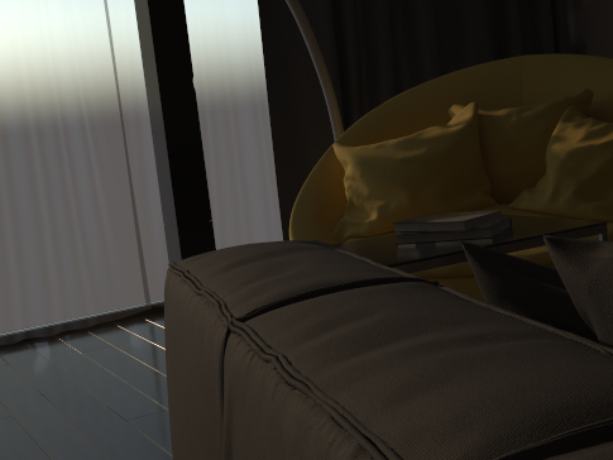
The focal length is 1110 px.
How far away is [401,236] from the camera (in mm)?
2532

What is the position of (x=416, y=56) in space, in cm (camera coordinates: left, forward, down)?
(-56, 571, -90)

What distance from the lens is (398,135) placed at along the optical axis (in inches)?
171

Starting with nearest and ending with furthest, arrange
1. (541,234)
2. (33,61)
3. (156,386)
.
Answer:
(541,234), (156,386), (33,61)

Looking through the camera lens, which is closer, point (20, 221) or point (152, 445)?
point (152, 445)

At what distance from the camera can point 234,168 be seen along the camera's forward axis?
561 centimetres

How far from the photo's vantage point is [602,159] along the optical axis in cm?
360

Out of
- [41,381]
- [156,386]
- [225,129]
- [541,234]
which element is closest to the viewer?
[541,234]

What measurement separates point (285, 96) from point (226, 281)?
12.5ft

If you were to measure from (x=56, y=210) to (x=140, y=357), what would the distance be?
1.04m

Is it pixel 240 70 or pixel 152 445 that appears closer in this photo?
pixel 152 445

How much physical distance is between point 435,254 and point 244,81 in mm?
3455

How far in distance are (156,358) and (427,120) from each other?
139 cm

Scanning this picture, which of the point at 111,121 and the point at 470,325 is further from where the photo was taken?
the point at 111,121

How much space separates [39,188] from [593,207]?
265 cm

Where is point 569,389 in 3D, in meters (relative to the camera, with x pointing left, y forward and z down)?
(-0.18, 0.76, 0.11)

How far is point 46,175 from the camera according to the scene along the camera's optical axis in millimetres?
5233

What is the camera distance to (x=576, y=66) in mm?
4179

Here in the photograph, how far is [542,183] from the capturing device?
148 inches

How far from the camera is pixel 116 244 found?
5376mm

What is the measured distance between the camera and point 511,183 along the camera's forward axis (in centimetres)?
395

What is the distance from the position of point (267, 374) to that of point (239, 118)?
4610 mm

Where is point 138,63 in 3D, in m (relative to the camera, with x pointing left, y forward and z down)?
(0.78, 5.39, -0.78)
